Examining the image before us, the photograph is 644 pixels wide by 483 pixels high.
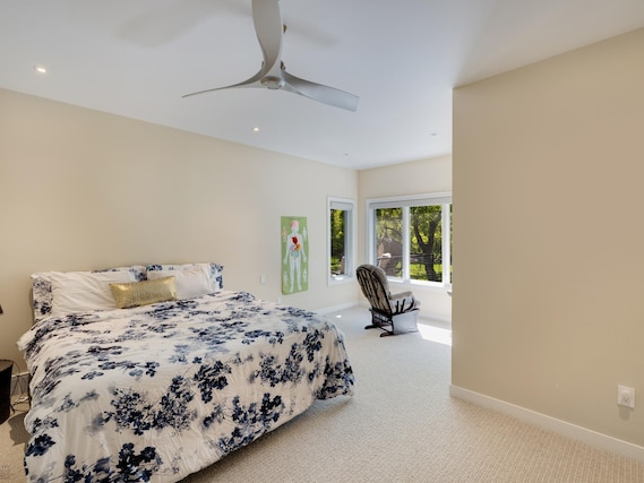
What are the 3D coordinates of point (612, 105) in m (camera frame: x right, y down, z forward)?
(1.83, -0.86, 2.10)

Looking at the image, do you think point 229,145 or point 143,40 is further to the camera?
point 229,145

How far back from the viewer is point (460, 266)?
275 cm

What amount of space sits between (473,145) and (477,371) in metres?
1.85

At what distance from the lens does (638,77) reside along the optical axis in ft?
6.65

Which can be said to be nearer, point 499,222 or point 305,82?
point 305,82

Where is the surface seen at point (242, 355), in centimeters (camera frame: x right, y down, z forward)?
(-51, 73, 202)

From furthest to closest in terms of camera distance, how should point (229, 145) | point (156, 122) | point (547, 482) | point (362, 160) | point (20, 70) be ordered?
point (362, 160) > point (229, 145) > point (156, 122) > point (20, 70) > point (547, 482)

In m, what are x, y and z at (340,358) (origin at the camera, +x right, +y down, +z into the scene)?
(0.14, 0.96, 2.64)

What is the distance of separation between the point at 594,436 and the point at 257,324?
238 cm

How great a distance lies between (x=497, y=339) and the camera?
2563mm

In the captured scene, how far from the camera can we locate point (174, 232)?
3618mm

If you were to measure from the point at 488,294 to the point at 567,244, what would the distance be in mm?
635

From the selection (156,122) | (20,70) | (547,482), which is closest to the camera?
(547,482)

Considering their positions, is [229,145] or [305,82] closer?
[305,82]

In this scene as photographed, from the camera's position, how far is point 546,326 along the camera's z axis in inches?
92.7

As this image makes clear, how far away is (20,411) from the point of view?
2409 mm

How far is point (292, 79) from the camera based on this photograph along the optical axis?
1.96 meters

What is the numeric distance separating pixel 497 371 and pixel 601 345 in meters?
0.69

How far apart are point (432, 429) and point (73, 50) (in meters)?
3.61

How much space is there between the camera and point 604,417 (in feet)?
7.04

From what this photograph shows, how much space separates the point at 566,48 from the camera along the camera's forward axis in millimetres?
2192

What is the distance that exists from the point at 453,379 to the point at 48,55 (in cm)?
398
